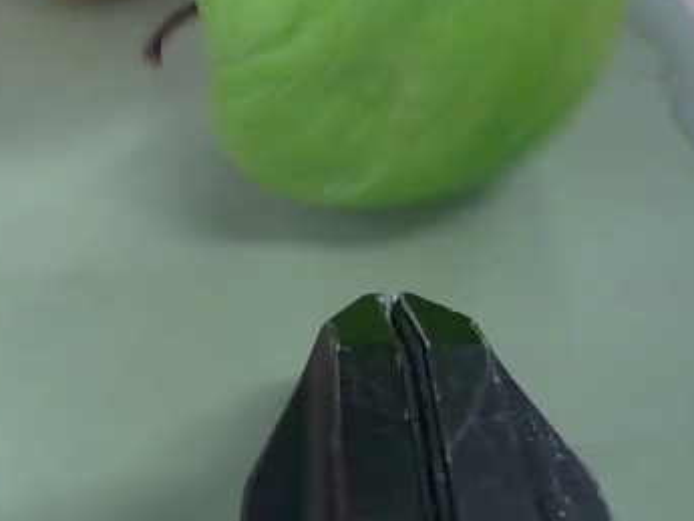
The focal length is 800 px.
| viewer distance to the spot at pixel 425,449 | 66 mm |
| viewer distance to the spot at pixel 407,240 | 145 mm |
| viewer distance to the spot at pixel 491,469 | 64 mm |
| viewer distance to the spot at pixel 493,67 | 110 mm |
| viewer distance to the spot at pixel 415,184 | 122 mm |
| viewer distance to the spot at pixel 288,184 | 122 mm |
